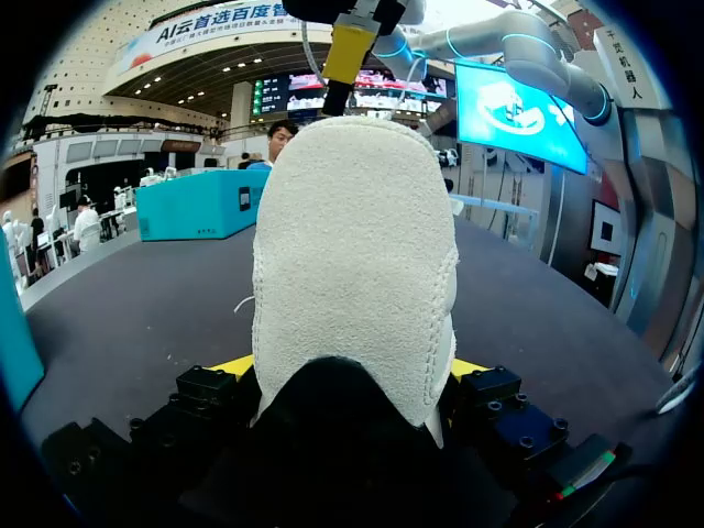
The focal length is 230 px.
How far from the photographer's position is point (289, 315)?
0.205 ft

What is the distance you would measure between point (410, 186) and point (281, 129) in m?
1.544

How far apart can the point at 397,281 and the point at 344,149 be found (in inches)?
1.59

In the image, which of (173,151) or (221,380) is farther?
(173,151)

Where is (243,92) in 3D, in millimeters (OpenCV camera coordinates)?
(-3071, -5119, 4758)

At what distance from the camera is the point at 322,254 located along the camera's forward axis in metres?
0.062

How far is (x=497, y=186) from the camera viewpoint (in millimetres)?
3338

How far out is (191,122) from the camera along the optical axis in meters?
5.001

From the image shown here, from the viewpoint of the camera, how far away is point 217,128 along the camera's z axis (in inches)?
212.69

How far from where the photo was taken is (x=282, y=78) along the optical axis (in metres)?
4.572

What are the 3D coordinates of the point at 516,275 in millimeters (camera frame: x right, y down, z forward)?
(249, 9, 283)

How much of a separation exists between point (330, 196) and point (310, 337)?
0.039 meters

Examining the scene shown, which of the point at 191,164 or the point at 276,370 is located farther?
the point at 191,164

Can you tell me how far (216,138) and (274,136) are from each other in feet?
20.782

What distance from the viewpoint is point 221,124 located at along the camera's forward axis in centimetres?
538.4

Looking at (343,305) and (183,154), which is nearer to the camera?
(343,305)

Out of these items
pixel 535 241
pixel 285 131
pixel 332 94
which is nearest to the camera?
pixel 332 94

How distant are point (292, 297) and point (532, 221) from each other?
111.17 inches

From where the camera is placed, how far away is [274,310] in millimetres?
64

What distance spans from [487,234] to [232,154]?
23.361 ft

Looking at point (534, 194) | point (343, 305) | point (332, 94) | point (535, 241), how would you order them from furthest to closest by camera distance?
point (534, 194) → point (535, 241) → point (332, 94) → point (343, 305)

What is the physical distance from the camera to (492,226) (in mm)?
3335

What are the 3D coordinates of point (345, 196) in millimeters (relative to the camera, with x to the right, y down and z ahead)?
(-1, -20, 61)
